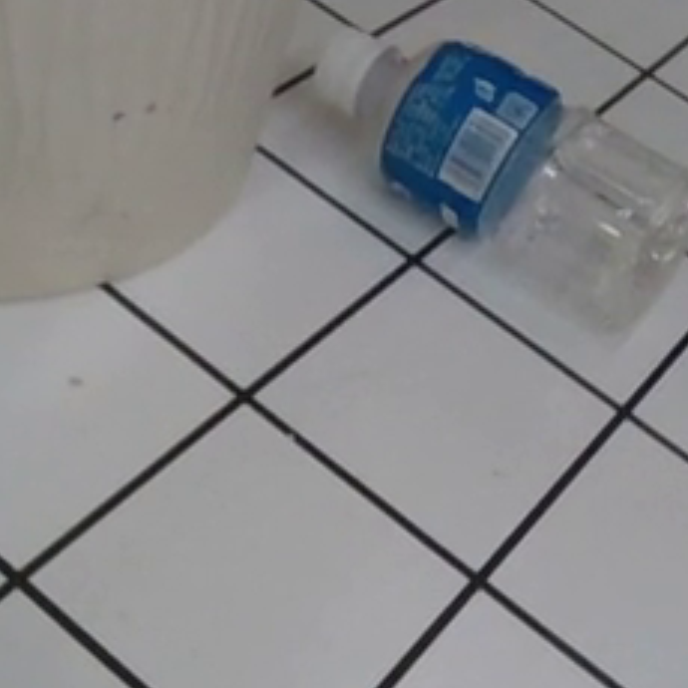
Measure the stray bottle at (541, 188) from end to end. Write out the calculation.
True span ≈ 16.1 cm
Edges: (323, 56), (675, 270)
Span in the image = √((675 - 323)² + (270 - 56)²) = 412 px
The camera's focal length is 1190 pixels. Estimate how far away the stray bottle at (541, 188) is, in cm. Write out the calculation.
Distance from the camera = focal length · true span / span in the image = 1190 · 16.1 / 412 = 46.5 cm
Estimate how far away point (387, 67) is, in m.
0.457
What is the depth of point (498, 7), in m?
0.584
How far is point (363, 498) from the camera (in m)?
0.387
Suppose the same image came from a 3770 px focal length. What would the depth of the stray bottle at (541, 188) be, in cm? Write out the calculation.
Distance from the camera = focal length · true span / span in the image = 3770 · 16.1 / 412 = 147.3 cm
